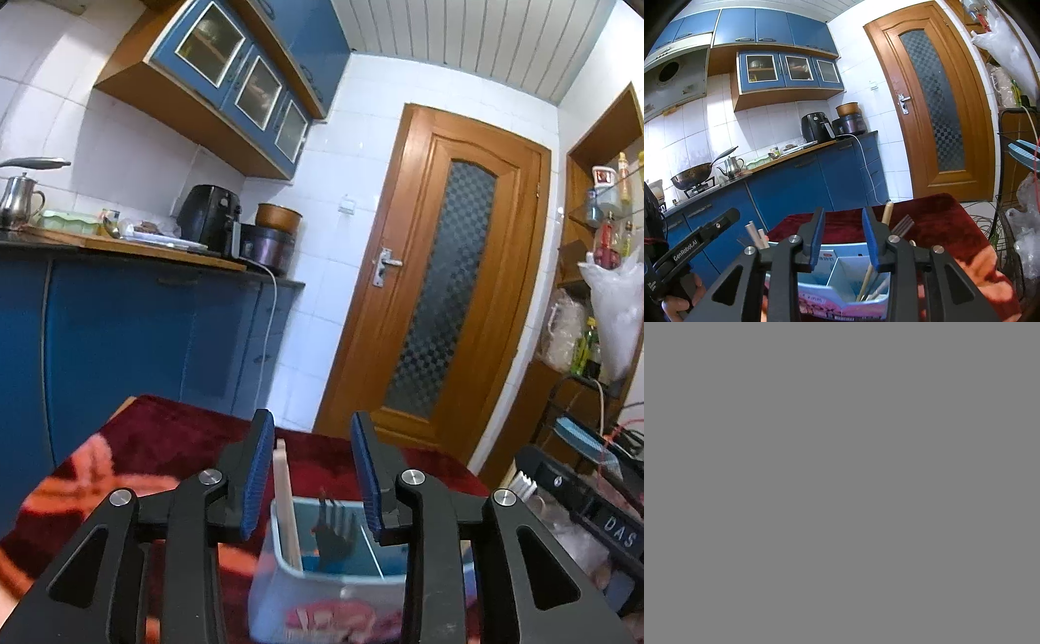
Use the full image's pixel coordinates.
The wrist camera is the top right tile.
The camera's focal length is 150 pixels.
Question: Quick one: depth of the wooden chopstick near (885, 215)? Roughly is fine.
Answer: 14 cm

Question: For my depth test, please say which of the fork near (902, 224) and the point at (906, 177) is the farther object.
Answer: the point at (906, 177)

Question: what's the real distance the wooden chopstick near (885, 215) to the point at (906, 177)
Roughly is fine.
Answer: 140 cm

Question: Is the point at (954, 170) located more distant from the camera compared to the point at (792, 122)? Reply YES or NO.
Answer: NO

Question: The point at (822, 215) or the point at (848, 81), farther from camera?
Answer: the point at (848, 81)

